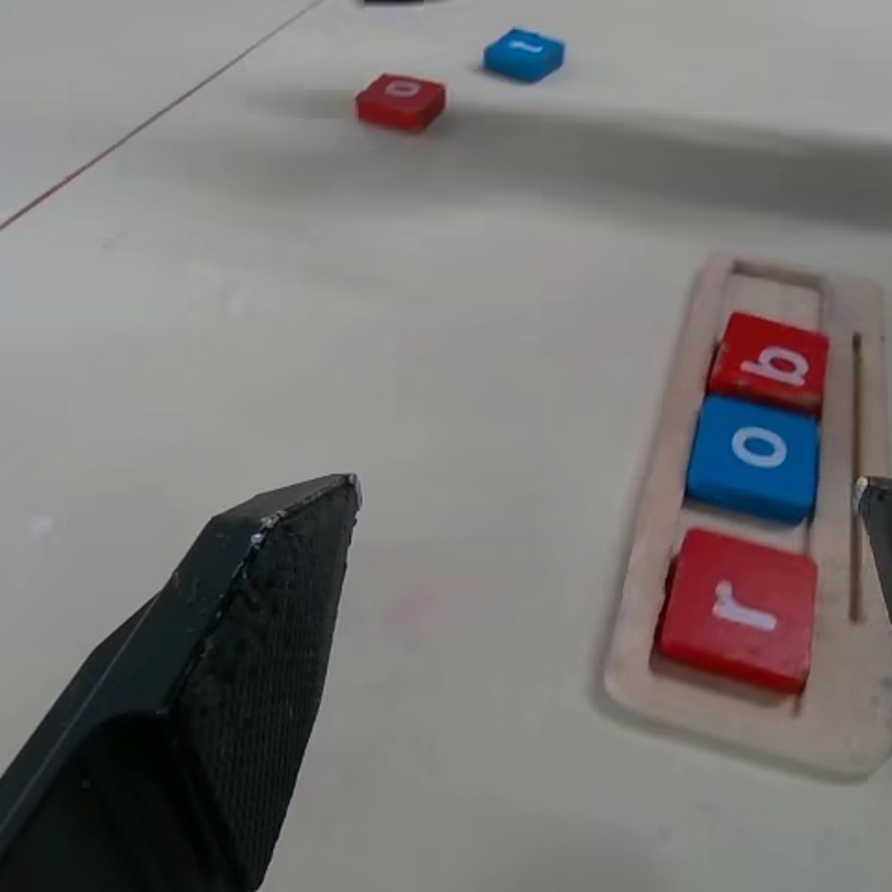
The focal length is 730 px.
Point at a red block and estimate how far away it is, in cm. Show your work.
Location: (738, 617)
Endpoints: (670, 593), (811, 628)
Span in pixels = √((811 - 670)² + (628 - 593)²) = 145 px
Actual span ≈ 3.1 cm
Depth = focal length × actual span / span in pixels = 730 × 3.1 / 145 = 15.6 cm
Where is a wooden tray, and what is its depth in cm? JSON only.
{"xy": [833, 733], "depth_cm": 15.0}
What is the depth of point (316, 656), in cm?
8.5
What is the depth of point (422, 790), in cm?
13.9
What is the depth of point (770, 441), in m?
0.193
